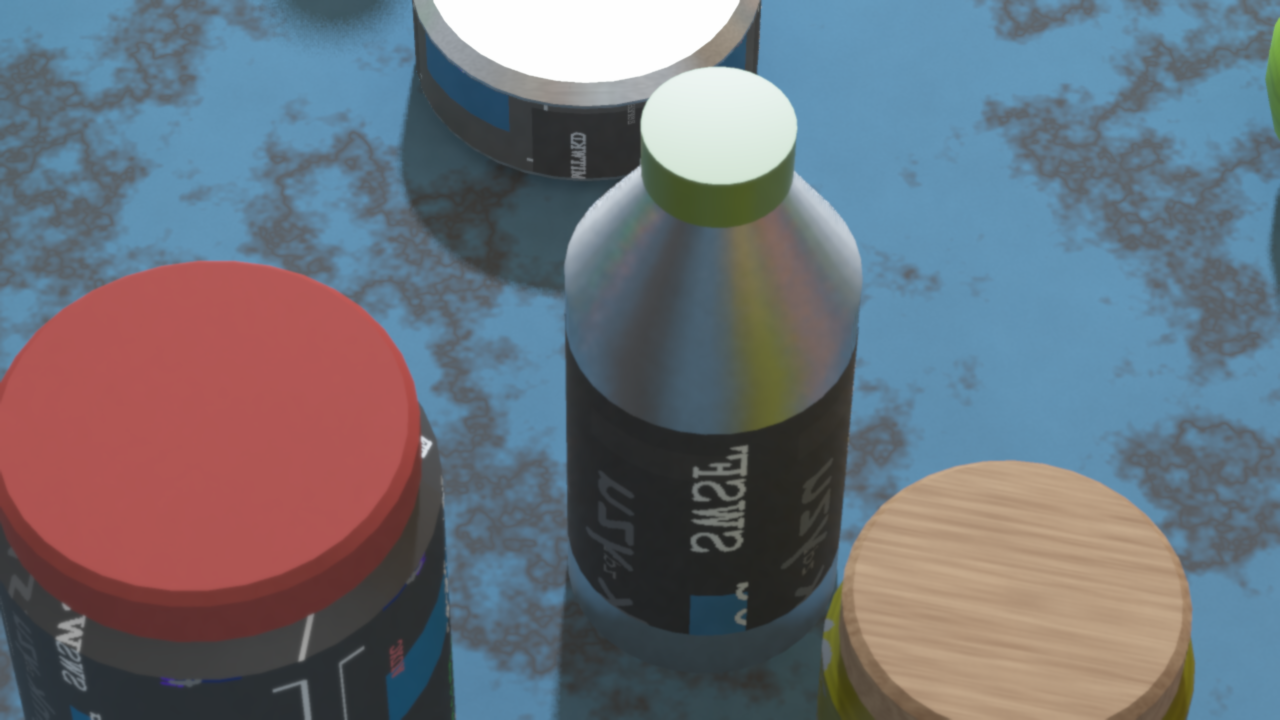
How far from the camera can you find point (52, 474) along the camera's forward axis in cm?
65.8

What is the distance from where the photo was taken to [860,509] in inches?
33.11

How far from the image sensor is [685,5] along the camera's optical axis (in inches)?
34.96

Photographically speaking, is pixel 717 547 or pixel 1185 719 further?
pixel 717 547

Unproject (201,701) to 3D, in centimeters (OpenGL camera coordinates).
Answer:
(-7.8, -6.1, -66.1)

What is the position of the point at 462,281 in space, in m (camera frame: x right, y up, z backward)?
(-0.042, 0.019, -0.881)

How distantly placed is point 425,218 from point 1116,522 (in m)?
0.251

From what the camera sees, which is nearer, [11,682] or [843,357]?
[843,357]

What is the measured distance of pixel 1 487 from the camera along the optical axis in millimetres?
657

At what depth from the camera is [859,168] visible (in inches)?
35.56

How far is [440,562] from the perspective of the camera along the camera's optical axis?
2.263 feet

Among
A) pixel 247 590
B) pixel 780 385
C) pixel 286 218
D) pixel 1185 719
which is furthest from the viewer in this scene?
pixel 286 218

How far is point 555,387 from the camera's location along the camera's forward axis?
86.1cm

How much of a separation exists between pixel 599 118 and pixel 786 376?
6.26 inches

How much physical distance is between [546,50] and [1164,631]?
262mm

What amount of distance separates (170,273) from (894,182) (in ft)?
0.859

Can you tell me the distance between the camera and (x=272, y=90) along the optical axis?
0.917m

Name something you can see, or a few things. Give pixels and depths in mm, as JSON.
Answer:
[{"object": "jar", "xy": [221, 508], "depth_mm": 654}]
